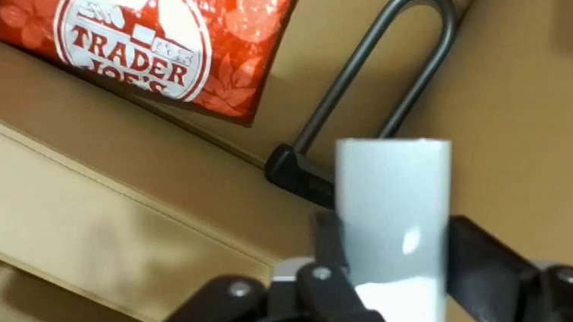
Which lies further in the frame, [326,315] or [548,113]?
[548,113]

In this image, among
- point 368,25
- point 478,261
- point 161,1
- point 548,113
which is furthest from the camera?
point 368,25

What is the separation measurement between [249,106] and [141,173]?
8.19 inches

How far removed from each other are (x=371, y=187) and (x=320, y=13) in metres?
0.50

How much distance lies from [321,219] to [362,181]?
0.055ft

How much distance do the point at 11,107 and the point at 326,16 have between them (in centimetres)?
33.9

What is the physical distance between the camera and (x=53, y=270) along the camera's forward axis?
0.44 meters

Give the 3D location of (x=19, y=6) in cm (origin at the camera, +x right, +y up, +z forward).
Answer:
(-27.3, 15.7, 58.9)

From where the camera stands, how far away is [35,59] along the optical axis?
62.0 centimetres

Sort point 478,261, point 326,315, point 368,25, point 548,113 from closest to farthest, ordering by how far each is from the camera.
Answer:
point 326,315 → point 478,261 → point 548,113 → point 368,25

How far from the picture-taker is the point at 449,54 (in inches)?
26.75

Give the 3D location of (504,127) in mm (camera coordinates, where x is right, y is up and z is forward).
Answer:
(201, 31, 515)

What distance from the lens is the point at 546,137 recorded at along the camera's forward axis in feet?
1.54

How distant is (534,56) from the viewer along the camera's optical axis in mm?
522

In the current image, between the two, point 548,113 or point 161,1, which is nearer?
point 548,113

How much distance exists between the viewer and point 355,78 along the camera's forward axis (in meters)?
0.66

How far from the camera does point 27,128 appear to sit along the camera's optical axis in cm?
42.3

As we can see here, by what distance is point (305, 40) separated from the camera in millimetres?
635

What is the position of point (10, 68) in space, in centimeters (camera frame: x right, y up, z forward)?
(-26.2, 8.7, 54.2)

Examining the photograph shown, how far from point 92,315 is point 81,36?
2.396 feet

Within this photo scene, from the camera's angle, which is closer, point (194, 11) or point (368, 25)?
point (194, 11)

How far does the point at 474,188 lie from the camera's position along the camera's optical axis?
51.1 cm

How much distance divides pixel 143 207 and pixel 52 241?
0.07 metres
